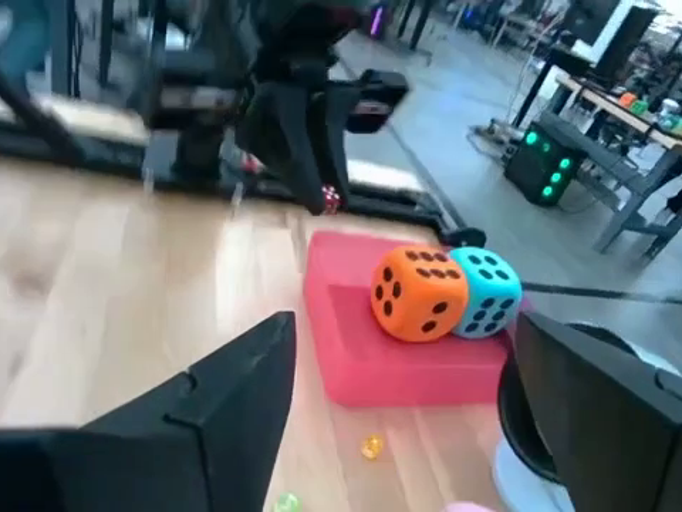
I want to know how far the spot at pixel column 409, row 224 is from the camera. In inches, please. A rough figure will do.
28

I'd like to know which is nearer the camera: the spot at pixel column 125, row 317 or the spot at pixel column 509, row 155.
spot at pixel column 125, row 317

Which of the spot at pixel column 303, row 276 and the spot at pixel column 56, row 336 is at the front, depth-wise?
spot at pixel column 56, row 336

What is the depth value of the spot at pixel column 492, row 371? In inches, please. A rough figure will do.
16

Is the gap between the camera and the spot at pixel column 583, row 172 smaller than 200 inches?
Yes

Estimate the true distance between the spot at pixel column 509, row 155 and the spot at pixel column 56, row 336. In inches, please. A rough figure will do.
153

